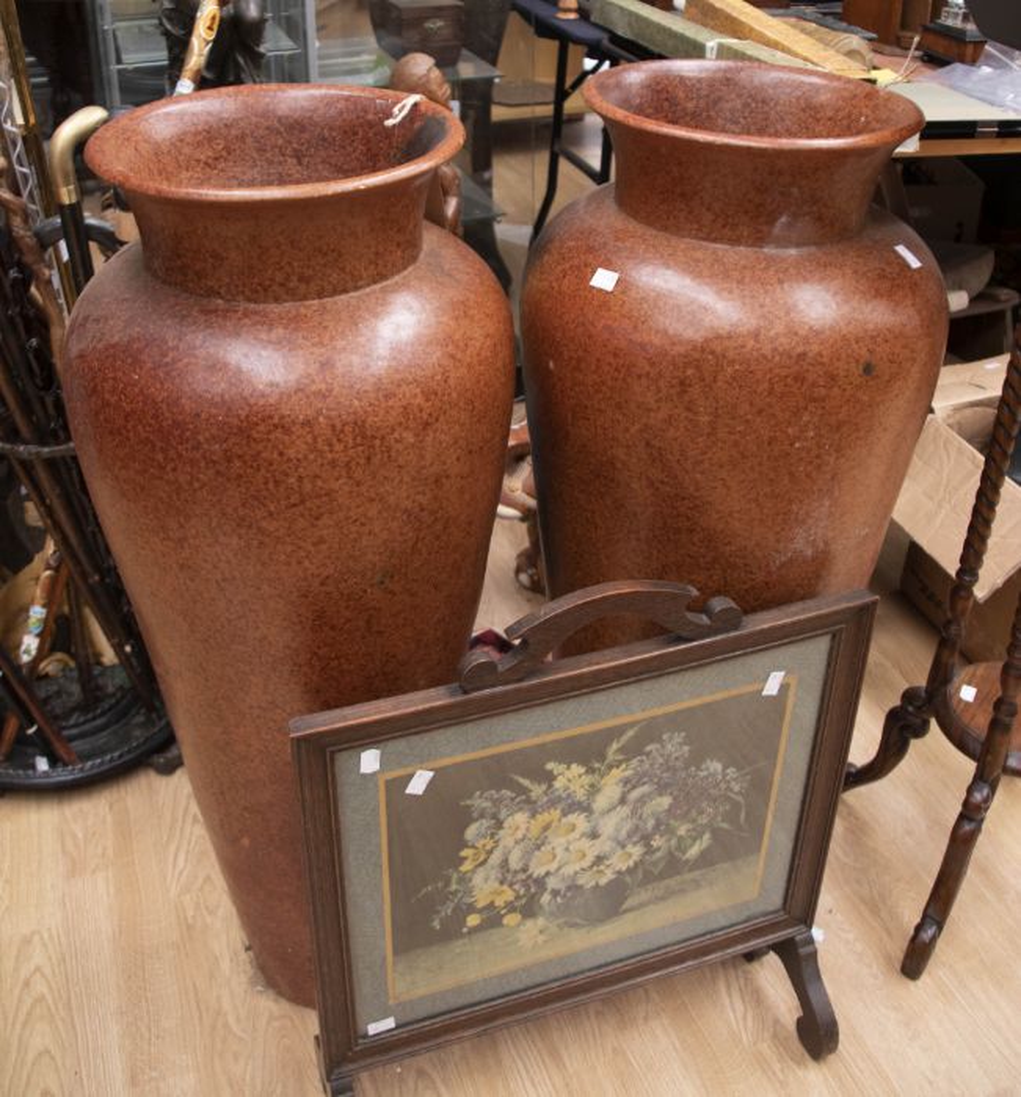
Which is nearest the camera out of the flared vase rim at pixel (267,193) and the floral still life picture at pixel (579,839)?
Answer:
flared vase rim
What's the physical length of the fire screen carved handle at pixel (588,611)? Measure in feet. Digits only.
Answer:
0.8
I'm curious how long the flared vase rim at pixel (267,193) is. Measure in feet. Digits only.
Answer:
1.1
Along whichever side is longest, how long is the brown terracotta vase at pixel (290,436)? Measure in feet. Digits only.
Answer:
2.7
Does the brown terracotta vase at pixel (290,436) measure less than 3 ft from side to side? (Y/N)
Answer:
Y
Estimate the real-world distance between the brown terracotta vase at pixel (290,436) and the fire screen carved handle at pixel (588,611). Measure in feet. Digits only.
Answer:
1.0
